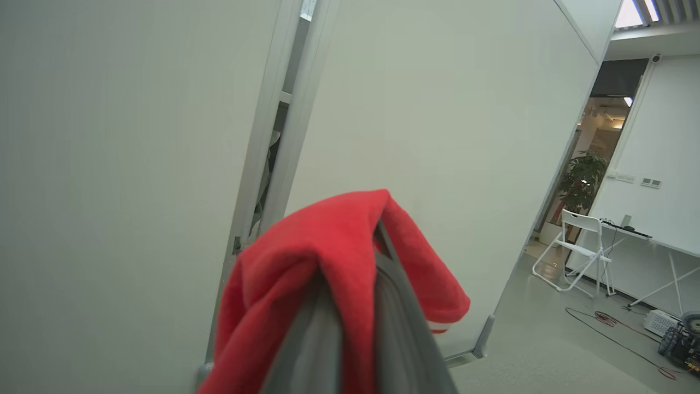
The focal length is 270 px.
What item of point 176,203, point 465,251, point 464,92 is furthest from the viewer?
point 465,251

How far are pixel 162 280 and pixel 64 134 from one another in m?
0.246

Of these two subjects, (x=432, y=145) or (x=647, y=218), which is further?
(x=647, y=218)

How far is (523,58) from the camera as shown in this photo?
67.7 cm

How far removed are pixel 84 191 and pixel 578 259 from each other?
4.057 m

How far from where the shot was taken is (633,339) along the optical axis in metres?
1.913

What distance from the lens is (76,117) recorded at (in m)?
0.316

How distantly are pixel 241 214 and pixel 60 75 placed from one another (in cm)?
28.6

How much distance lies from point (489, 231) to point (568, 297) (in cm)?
234.3

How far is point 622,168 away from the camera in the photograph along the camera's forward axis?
110.32 inches

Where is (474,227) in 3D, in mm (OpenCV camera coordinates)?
(379, 98, 809)

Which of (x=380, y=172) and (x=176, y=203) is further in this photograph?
(x=380, y=172)

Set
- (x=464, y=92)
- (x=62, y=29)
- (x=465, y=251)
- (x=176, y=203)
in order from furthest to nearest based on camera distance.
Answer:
(x=465, y=251) > (x=464, y=92) > (x=176, y=203) > (x=62, y=29)

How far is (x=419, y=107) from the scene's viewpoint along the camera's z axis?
0.565 metres

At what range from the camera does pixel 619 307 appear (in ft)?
8.094

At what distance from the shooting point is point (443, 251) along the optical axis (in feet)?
2.514

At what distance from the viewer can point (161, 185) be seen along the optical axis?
0.387 metres

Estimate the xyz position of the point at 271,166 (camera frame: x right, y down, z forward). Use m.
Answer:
(-0.136, -0.051, 0.467)

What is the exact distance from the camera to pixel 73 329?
37.7 cm

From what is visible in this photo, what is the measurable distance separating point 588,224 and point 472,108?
8.180 feet

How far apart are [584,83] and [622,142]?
2952 mm

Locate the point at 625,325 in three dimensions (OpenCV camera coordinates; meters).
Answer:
(2.304, 1.084, 2.107)

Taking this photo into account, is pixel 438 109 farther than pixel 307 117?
Yes
